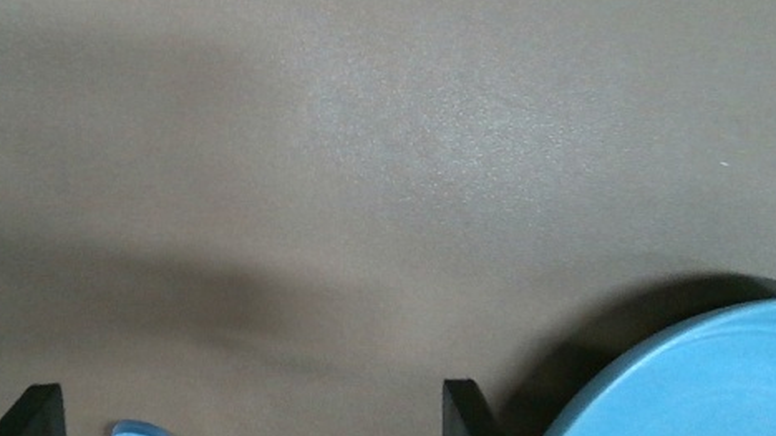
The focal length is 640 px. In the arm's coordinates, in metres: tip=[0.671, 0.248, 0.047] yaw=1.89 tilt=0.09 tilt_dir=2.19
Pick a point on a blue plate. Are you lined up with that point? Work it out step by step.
Blue plate: pixel (730, 378)
Where the gripper would land: (249, 323)
Gap right in the picture ≈ 0.170 m
Gap up in the picture ≈ -0.028 m
Picture right, in the arm's axes = (cos(yaw), sin(yaw)) = (cos(1.89), sin(1.89)) = (-0.314, 0.949)
Picture up, in the arm's axes = (-sin(yaw), cos(yaw)) = (-0.949, -0.314)
Move = gap right × picture right + gap up × picture up = 0.170 × (-0.314, 0.949) + (-0.028) × (-0.949, -0.314) = (-0.027, 0.170) m
Target = tip + move = (0.671, 0.248) + (-0.027, 0.170) = (0.644, 0.418) m
Length of the move = √((-0.027)² + 0.170²) = 0.172 m
Lined up (within 0.02 m)? 0.172 ≥ 0.02, so no
